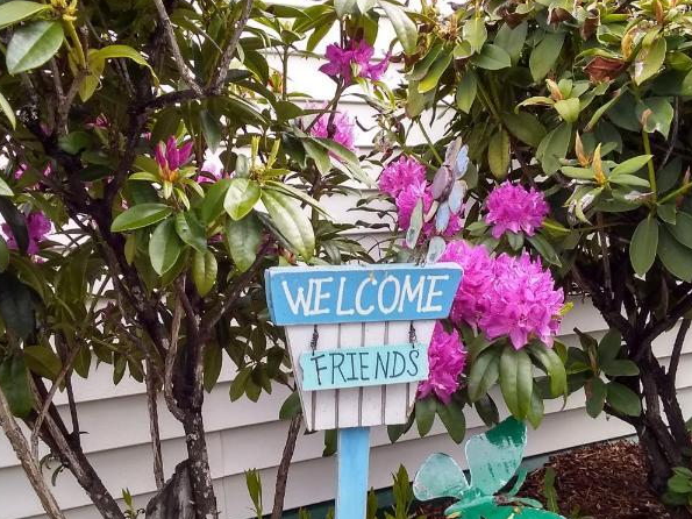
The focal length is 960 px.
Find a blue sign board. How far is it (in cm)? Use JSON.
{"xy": [362, 293], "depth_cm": 141.6}
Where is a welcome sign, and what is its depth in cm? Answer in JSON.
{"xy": [361, 335], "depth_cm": 144.5}
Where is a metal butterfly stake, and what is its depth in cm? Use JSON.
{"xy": [489, 492], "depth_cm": 171.4}
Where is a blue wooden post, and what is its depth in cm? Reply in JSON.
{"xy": [350, 518], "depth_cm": 153.2}
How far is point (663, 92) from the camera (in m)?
1.887
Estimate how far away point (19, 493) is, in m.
2.281
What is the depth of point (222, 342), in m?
1.992
